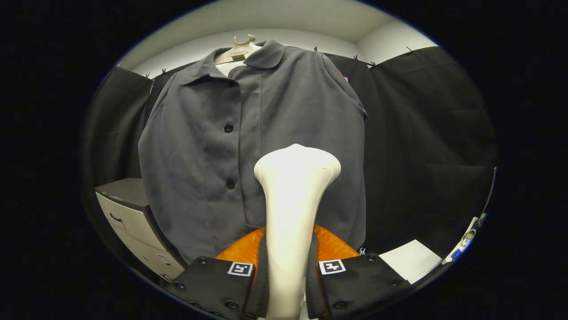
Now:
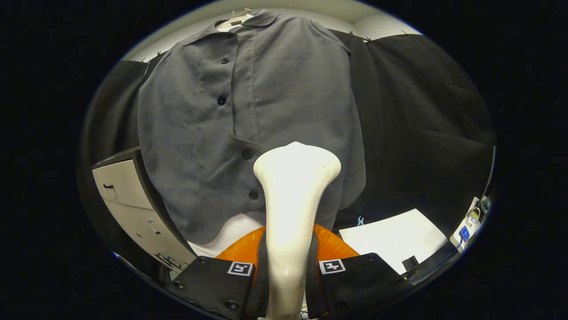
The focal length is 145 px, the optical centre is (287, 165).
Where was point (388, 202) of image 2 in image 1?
[389, 236]
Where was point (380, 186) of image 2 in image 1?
[382, 222]
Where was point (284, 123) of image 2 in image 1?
hidden
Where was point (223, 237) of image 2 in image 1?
hidden
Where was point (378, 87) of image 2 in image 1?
[382, 123]
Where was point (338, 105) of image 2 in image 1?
[348, 193]
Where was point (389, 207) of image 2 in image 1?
[391, 240]
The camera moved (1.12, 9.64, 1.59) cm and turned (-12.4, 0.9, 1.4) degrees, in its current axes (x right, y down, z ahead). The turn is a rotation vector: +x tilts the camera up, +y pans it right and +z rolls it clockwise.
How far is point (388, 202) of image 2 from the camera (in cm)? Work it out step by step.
In image 1: (389, 236)
Lens distortion: too large to triangulate
Estimated depth: about 90.3 cm
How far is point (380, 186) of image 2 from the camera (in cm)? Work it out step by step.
In image 1: (382, 222)
Lens distortion: too large to triangulate
Estimated depth: about 90.6 cm
